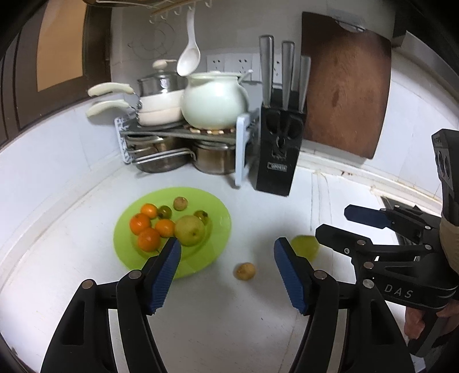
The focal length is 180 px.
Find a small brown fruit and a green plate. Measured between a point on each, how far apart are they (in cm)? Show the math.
Small brown fruit: pixel (245, 271), depth ≈ 22.9 cm
Green plate: pixel (212, 252), depth ≈ 26.1 cm
Offset across the image ≈ 5.1 cm
Depth offset = 26.1 - 22.9 = 3.2 cm
Total distance = √(offset across the image² + depth offset²) = √(5.1² + 3.2²) = 6.0 cm
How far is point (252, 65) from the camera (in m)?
0.41
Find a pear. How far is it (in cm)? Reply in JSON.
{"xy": [190, 234], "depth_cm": 26.3}
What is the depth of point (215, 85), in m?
0.30
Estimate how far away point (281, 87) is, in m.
0.42
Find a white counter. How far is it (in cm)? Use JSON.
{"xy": [218, 321], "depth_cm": 18.8}
